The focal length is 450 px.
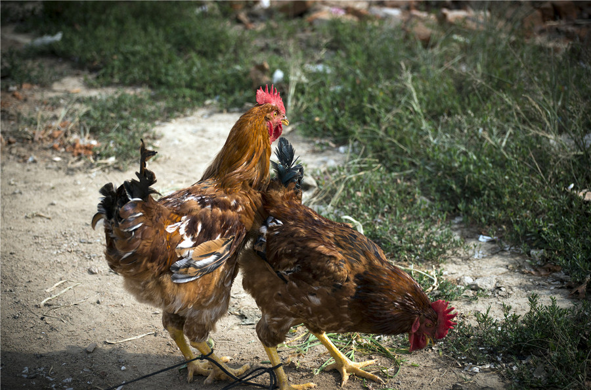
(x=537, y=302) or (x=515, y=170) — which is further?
(x=515, y=170)

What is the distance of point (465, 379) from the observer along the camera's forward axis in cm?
305

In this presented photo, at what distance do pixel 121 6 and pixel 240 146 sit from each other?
7447 millimetres

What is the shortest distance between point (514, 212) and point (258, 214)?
2.72 meters

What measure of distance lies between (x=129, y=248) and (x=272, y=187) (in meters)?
1.19

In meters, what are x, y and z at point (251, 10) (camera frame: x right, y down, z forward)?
(-0.99, -4.19, 10.14)

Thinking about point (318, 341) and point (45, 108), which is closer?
point (318, 341)

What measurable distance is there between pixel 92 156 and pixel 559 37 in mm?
7609

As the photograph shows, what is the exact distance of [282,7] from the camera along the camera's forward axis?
384 inches

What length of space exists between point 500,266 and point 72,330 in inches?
147

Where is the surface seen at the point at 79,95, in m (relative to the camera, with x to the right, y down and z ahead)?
(-3.41, -1.57, 7.05)

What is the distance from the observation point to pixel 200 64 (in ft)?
24.7

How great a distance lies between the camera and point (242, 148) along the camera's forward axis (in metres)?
3.37

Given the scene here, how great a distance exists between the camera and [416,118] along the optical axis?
5641 mm

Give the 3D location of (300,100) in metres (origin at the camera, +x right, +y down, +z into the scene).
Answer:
(0.07, -1.38, 6.54)

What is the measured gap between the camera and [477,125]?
526cm

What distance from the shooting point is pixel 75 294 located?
397cm

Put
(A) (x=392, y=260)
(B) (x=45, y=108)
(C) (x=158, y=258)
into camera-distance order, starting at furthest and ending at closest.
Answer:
(B) (x=45, y=108)
(A) (x=392, y=260)
(C) (x=158, y=258)

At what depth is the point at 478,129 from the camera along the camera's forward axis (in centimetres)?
530

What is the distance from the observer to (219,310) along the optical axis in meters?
3.12

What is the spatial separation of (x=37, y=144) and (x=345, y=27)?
5456 mm

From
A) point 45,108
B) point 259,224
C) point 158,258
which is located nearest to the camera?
point 158,258

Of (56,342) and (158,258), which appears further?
(56,342)
